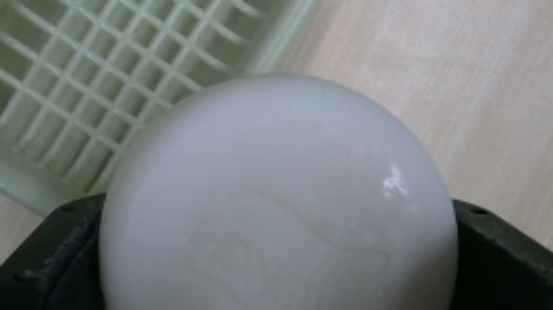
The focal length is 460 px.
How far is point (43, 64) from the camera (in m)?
0.15
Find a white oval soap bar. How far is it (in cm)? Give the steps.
Location: (278, 245)
Opposite edges: (100, 253), (456, 253)
Size in the image = 456 - 100 = 356 px
Physical size ≈ 6.1 cm
Depth = focal length * physical size / size in the image = 460 * 6.1 / 356 = 7.9 cm
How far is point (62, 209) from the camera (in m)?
0.09
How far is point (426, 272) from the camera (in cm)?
7.7
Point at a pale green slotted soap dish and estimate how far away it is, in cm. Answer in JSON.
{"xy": [81, 30], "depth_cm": 15.1}
